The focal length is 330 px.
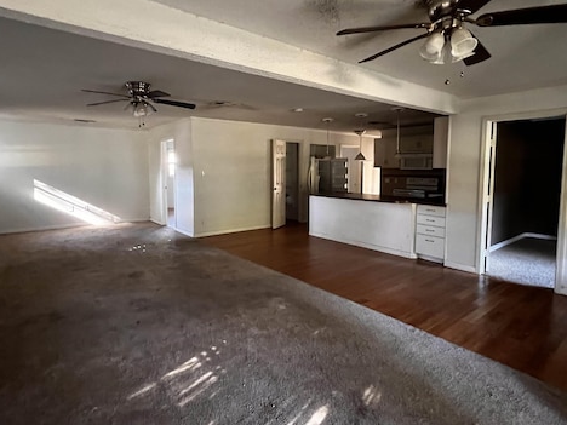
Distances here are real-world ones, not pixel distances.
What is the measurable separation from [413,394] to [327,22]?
7.83ft

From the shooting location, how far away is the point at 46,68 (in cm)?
299

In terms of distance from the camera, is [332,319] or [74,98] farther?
[74,98]

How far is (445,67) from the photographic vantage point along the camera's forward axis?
121 inches

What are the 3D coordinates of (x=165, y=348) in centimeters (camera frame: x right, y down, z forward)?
(-89, 101, 253)

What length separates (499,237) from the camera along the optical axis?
19.2ft

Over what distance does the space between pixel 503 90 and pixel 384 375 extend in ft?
11.5

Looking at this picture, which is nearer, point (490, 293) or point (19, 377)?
point (19, 377)

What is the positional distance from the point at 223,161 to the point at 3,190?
4371mm

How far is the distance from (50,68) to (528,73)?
15.0 ft

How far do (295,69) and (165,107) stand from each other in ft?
10.4

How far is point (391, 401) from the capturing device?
199 cm

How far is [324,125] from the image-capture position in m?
7.27

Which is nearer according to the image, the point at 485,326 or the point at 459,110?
the point at 485,326

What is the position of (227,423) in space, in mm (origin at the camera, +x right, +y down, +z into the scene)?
(-301, 1104, 1811)

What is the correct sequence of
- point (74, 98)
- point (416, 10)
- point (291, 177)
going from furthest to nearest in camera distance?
point (291, 177) → point (74, 98) → point (416, 10)

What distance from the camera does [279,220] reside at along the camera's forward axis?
7.42 metres

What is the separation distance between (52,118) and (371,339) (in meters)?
6.73

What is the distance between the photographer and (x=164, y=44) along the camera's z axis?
192cm

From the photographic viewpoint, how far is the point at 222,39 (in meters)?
2.16

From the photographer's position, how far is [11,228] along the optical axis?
21.6 ft

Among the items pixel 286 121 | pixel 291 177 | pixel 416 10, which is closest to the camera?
pixel 416 10

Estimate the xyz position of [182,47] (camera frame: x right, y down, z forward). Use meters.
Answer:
(-0.64, -1.04, 2.00)
